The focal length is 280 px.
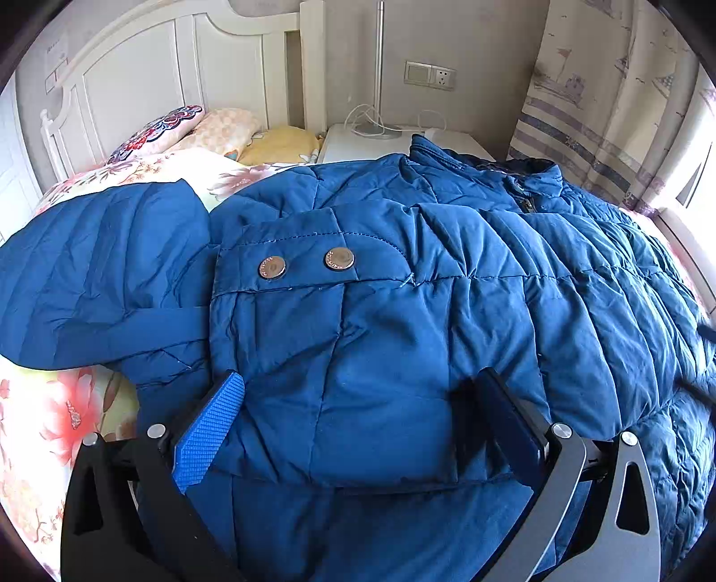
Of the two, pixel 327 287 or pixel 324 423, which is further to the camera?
pixel 327 287

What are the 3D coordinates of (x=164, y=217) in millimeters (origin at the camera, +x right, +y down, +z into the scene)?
(-129, -52, 145)

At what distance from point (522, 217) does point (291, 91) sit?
86.5cm

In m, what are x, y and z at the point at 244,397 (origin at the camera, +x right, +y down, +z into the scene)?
(-0.048, 0.043, 0.103)

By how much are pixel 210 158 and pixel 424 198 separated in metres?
0.260

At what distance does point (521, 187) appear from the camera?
0.741 feet

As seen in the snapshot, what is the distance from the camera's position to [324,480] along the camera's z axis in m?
0.086

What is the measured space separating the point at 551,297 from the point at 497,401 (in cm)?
7.7

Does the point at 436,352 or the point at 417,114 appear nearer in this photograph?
the point at 436,352

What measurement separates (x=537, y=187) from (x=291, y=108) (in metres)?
0.835

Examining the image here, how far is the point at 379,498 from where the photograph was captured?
8.5 centimetres

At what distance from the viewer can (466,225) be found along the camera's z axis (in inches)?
6.00

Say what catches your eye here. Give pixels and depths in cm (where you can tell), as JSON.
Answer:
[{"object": "striped curtain", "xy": [595, 112]}, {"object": "white headboard", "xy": [148, 90]}, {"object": "large blue quilted jacket", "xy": [470, 278], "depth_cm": 13.1}, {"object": "white nightstand", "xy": [371, 143], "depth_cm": 68.8}, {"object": "lamp pole", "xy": [379, 62], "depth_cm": 63.2}]

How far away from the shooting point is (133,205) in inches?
5.64

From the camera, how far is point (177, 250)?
5.57 inches

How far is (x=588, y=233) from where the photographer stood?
0.571 ft

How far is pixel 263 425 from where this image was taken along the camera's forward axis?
0.096 m

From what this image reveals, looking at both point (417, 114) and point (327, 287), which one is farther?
point (417, 114)
